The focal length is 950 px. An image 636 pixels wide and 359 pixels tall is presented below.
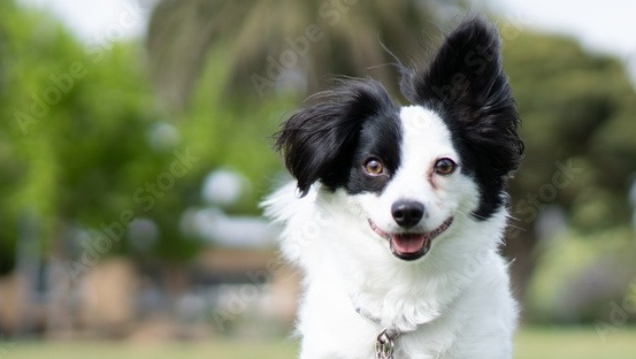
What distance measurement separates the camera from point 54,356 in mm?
14594

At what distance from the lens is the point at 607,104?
3431cm

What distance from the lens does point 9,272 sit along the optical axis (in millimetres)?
39142

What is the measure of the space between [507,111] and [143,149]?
85.7 feet

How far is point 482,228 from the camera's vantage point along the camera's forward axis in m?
3.25

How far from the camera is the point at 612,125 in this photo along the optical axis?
3352 centimetres

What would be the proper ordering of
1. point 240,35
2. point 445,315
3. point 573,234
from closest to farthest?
point 445,315 < point 240,35 < point 573,234

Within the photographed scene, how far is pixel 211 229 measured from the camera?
3981cm

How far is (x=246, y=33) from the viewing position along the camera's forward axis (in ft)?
57.3

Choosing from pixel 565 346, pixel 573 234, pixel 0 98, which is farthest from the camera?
pixel 573 234

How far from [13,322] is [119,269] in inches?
456

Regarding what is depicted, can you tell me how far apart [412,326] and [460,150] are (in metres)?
0.62

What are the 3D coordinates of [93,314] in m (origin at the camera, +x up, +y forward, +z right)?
(-5.89, 41.82, -9.72)

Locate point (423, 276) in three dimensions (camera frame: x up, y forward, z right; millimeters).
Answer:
(-328, 3170, 357)

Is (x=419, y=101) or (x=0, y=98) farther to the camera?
(x=0, y=98)

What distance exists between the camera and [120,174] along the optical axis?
28680 millimetres

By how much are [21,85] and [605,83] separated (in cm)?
2010

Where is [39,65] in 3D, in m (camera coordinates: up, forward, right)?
(3.16, 26.92, -7.69)

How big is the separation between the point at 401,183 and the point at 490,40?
68 cm

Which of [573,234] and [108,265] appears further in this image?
[108,265]

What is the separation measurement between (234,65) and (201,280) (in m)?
34.0

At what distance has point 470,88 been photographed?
3.35 m

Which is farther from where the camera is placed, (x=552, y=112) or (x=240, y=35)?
(x=552, y=112)
